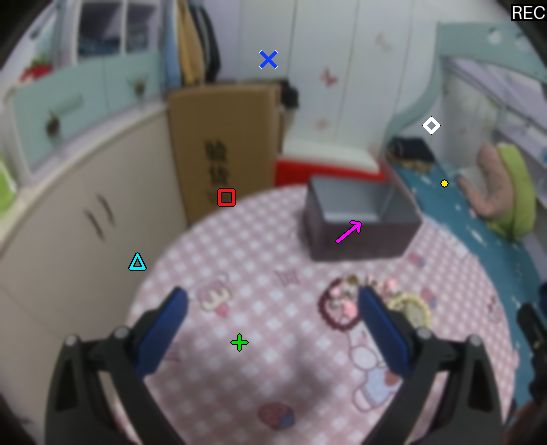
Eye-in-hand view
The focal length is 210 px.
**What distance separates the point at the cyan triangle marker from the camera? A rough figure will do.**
Around 715 millimeters

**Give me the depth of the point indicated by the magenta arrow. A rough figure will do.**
Around 215 millimeters

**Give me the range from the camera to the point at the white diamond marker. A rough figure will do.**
Around 1165 millimeters

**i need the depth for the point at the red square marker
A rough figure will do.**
Around 1002 millimeters

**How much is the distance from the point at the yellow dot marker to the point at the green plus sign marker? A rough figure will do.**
Around 1619 millimeters

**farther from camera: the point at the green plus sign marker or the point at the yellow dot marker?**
The point at the yellow dot marker

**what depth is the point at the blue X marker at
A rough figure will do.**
Around 1072 millimeters

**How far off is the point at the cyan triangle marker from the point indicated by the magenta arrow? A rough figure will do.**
Around 825 millimeters

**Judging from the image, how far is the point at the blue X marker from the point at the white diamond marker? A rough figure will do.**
Around 1313 millimeters

